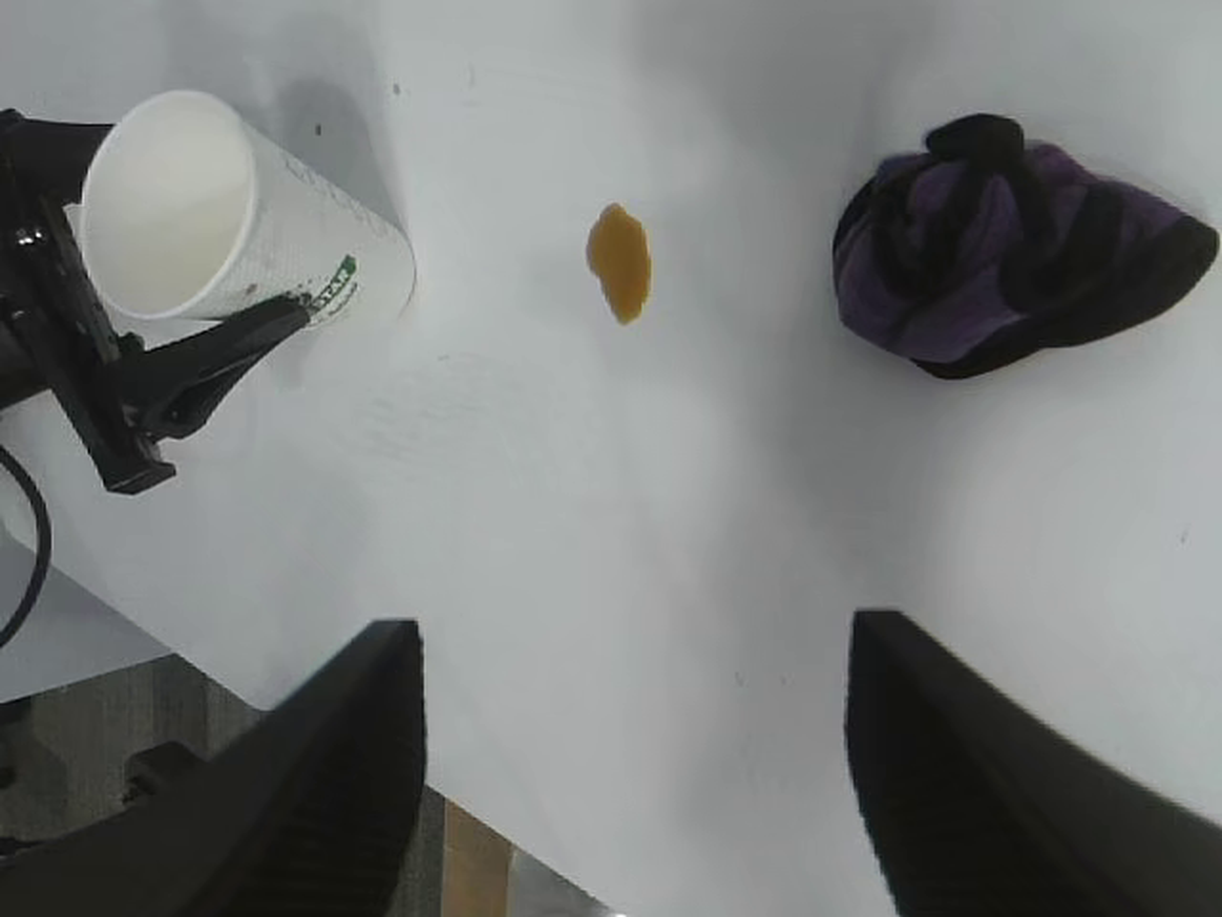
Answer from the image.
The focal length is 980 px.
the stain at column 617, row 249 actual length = 3.9 centimeters
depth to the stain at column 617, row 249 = 37.8 centimeters
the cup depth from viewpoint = 36.0 centimeters
